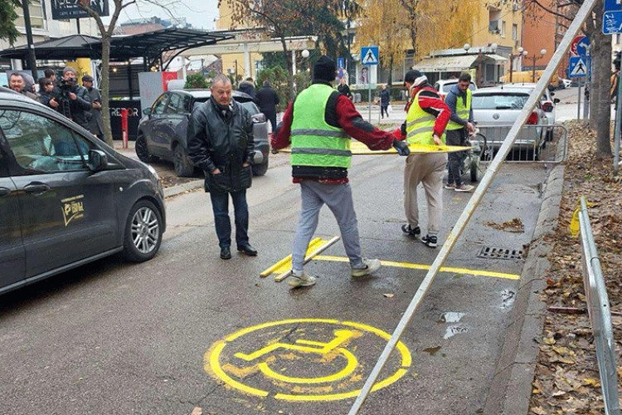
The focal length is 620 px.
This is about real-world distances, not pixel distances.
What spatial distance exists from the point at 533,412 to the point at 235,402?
1.71m

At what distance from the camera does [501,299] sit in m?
5.43

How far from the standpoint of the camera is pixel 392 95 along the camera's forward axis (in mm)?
52562

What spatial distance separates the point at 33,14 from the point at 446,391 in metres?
36.1

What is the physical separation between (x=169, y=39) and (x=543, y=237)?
14841 mm

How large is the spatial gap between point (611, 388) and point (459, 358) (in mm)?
1613

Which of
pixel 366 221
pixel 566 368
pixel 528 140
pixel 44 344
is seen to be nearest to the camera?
pixel 566 368

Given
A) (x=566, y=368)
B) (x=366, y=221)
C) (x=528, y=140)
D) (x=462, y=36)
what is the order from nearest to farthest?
(x=566, y=368) < (x=366, y=221) < (x=528, y=140) < (x=462, y=36)

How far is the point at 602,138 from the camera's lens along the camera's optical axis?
11641 mm

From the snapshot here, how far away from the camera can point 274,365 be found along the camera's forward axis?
4.25 metres

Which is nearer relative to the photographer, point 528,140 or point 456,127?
point 456,127

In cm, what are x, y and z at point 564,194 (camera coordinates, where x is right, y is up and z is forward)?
(367, 19, 904)

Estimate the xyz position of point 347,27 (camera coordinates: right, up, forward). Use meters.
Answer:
(2.96, 14.40, 49.97)

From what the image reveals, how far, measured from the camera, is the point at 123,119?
722 inches

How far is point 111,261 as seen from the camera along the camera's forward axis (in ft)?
22.3

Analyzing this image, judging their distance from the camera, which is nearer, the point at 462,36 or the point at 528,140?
the point at 528,140

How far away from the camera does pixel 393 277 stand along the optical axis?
6031 mm

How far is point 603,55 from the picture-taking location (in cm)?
1208

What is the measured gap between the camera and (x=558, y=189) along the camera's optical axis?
943cm

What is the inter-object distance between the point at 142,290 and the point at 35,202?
1246mm

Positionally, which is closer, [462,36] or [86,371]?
[86,371]

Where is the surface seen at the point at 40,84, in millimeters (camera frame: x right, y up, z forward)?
(-4847, 2205, 11156)

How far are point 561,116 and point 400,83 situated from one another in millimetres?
28205
